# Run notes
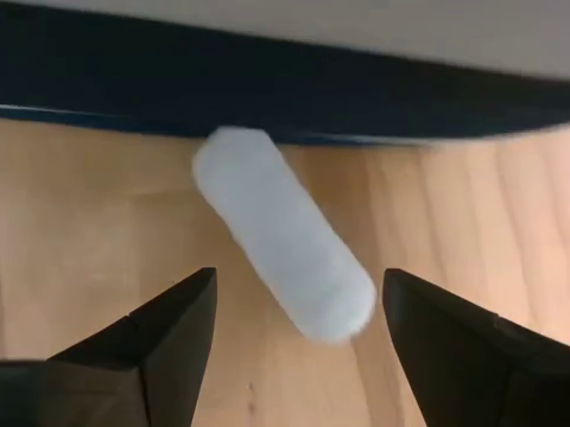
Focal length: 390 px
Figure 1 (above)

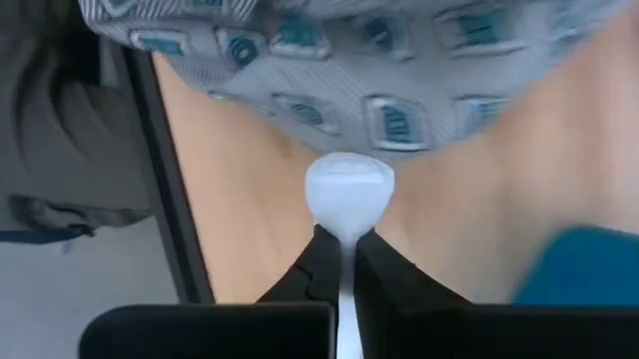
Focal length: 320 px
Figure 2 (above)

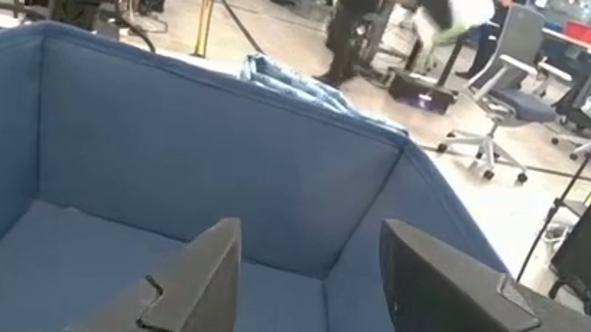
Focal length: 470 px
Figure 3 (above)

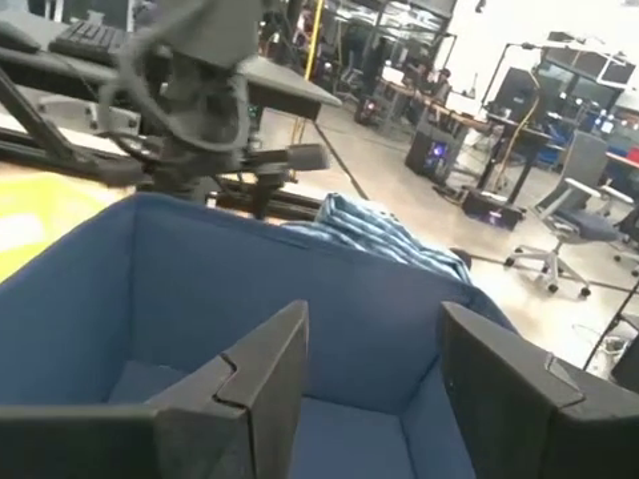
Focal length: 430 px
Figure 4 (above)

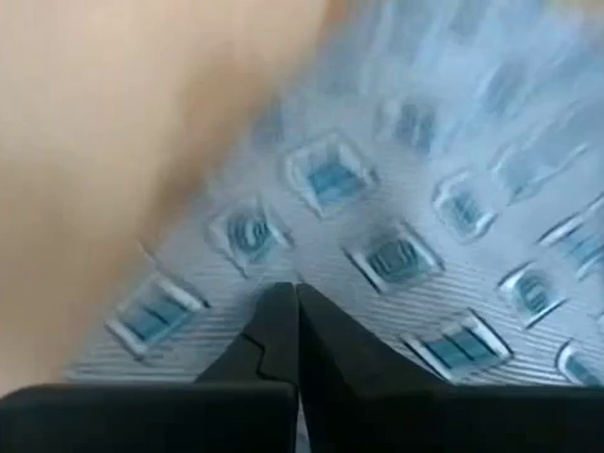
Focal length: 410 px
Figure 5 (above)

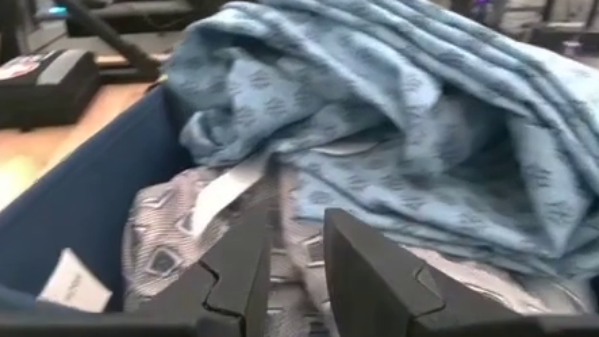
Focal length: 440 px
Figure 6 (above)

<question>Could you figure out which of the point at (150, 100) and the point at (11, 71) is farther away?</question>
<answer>The farther one is the point at (11, 71).</answer>
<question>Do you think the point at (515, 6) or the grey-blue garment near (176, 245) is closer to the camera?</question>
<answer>That's the grey-blue garment near (176, 245).</answer>
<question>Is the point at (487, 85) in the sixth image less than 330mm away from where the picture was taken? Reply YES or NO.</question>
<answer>YES</answer>
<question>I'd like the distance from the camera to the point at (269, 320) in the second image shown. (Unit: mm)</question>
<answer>Approximately 35mm.</answer>
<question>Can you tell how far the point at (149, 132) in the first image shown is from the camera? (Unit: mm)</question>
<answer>About 144mm.</answer>
